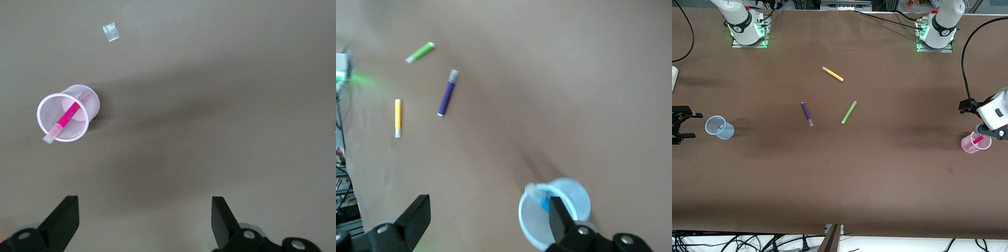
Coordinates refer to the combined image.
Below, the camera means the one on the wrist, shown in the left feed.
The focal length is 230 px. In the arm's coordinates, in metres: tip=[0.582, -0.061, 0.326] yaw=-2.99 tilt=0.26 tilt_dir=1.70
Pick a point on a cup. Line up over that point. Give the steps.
Cup: at (88, 101)
Spot straight below the gripper: (156, 92)
Offset right in the image: about -0.126 m
Offset up in the image: about -0.001 m
Image right, in the arm's axes = (cos(yaw), sin(yaw)) = (cos(-2.99), sin(-2.99)) = (-0.989, -0.151)
Image up, in the arm's axes = (-sin(yaw), cos(yaw)) = (0.151, -0.989)
Move = offset right * image right + offset up * image up = -0.126 * (-0.989, -0.151) + (-0.001) * (0.151, -0.989) = (0.124, 0.020) m
Target = tip + move = (0.582, -0.061) + (0.124, 0.020) = (0.706, -0.041) m
Length of the move = sqrt(0.124^2 + 0.020^2) = 0.126 m
Lined up before the move (within 0.02 m)? 0.126 >= 0.02, so no
